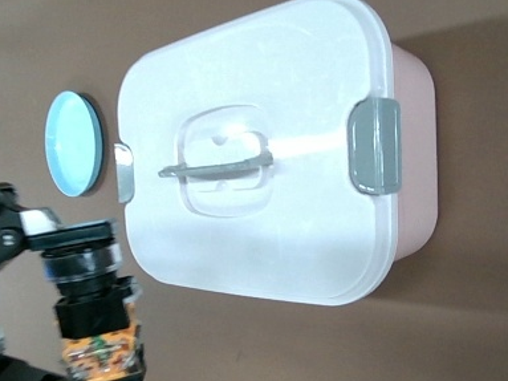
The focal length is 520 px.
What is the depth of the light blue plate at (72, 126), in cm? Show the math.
True span: about 18.4 cm
Opposite edges: (74, 92), (74, 195)
Span in pixels = 195 - 92 = 103 px
Distance from the camera = focal length * true span / span in pixels = 520 * 18.4 / 103 = 92.9 cm
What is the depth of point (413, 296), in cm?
52.0
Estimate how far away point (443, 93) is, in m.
0.48
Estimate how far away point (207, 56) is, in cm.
45.6
